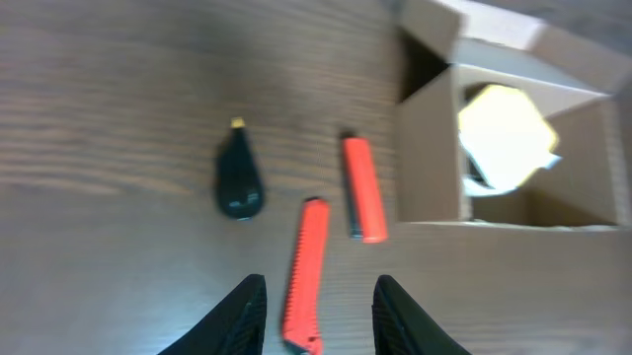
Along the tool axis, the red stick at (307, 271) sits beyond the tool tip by 163 millimeters.
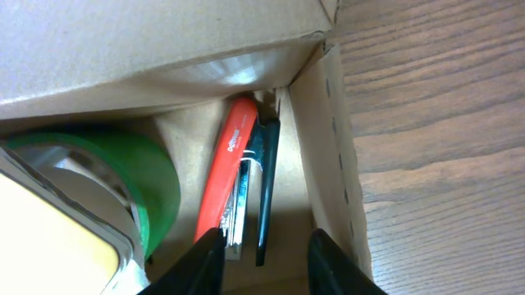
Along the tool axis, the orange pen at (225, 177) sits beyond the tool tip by 54 millimeters.
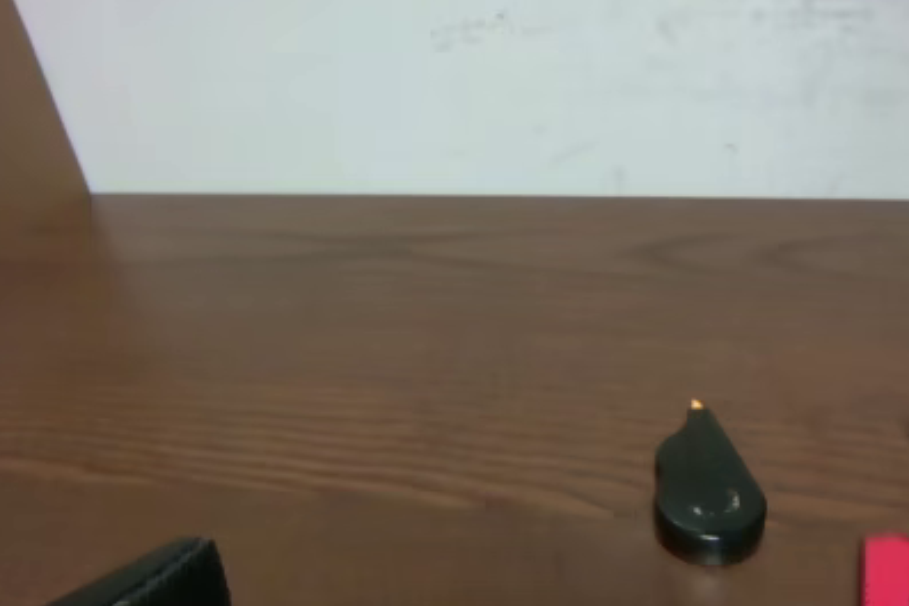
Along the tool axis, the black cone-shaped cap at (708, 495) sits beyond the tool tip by 176 millimeters.
